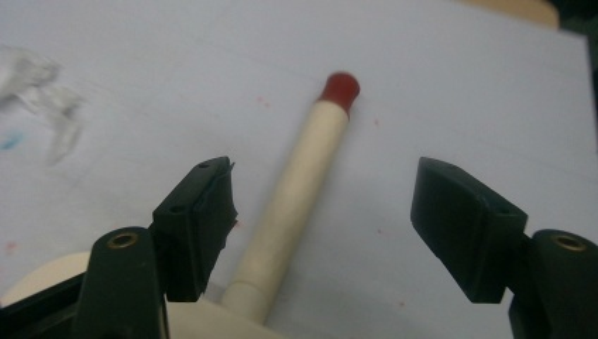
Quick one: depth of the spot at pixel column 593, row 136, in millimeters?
Roughly 219 mm
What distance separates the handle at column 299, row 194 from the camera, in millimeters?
Roughly 161 mm
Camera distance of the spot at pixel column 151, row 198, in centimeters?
Roughly 16 cm
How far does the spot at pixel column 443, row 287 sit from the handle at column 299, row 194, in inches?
Roughly 3 in
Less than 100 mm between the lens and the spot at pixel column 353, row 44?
No
